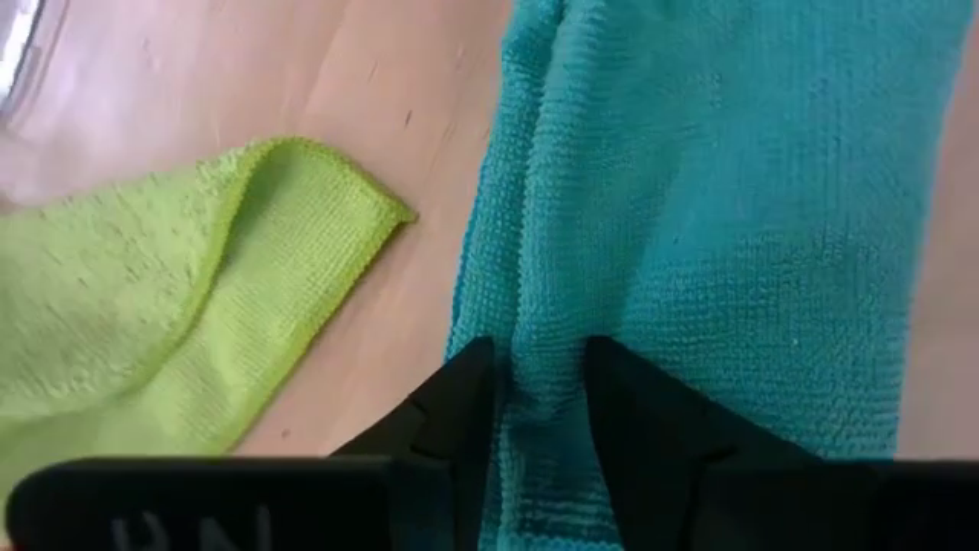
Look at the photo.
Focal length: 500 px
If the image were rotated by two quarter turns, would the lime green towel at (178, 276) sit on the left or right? right
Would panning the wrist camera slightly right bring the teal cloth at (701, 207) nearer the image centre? yes
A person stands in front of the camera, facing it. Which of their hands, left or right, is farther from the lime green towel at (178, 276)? left
